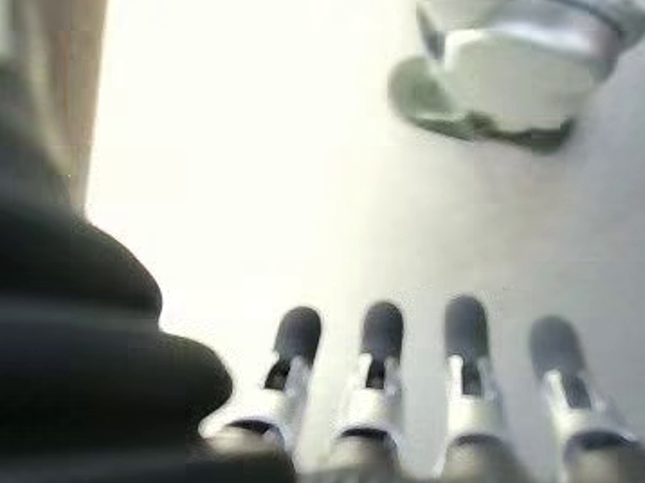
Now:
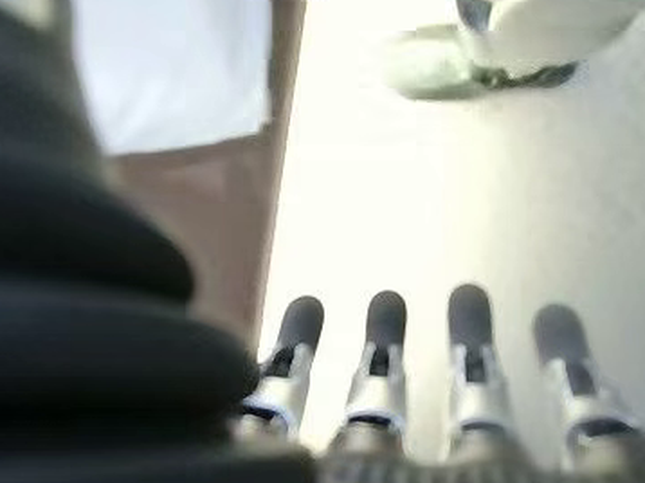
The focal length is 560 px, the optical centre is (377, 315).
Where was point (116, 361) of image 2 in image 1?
on the gripper
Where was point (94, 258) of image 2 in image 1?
on the gripper
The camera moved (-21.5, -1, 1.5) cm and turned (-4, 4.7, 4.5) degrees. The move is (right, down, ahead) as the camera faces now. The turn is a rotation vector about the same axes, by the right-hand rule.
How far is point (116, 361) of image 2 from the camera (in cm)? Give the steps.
In image 1: it moves with the camera, so can't triangulate
Depth ≈ 5.9 cm
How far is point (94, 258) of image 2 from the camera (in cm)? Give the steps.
In image 1: it moves with the camera, so can't triangulate
Depth ≈ 6.5 cm
